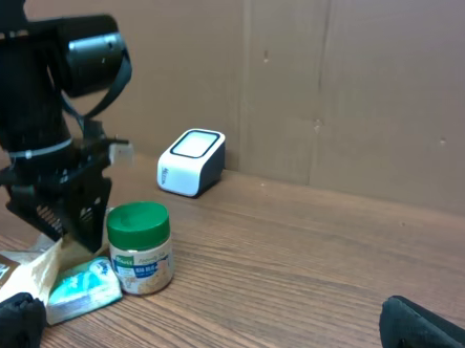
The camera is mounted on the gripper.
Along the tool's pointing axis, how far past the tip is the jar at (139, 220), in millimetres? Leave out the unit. 237
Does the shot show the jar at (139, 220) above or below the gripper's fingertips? above
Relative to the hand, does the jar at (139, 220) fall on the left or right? left
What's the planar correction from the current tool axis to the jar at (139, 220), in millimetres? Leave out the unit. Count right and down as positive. [-85, 108]
